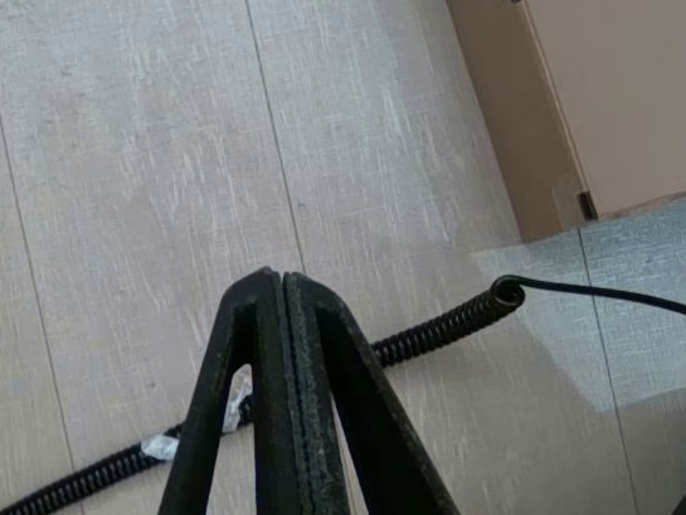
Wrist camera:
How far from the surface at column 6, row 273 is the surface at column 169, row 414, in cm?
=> That's roughly 16.9 cm.
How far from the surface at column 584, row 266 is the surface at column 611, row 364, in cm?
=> That's roughly 7.6 cm.
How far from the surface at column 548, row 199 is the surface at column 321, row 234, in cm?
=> That's roughly 16.4 cm.
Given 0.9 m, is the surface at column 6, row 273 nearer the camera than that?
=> yes
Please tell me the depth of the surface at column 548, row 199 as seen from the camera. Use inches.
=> Approximately 22.8 in.
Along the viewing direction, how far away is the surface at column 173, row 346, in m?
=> Around 0.618 m.
